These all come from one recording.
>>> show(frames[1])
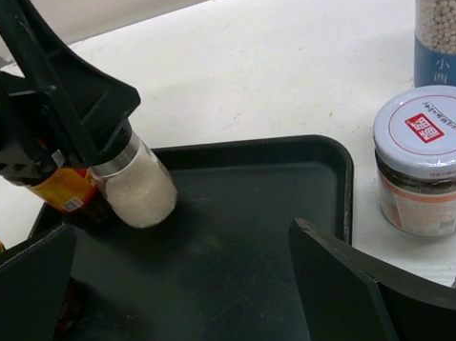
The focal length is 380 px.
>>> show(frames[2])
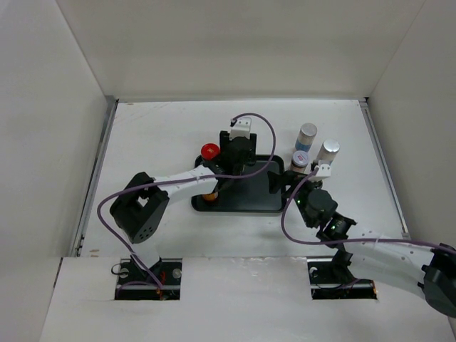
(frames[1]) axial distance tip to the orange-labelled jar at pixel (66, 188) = 14.9 cm.
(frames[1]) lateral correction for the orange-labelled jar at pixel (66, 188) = Left 11.7 cm.
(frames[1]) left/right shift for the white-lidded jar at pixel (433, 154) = Right 13.7 cm.
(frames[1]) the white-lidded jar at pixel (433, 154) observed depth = 20.3 cm.
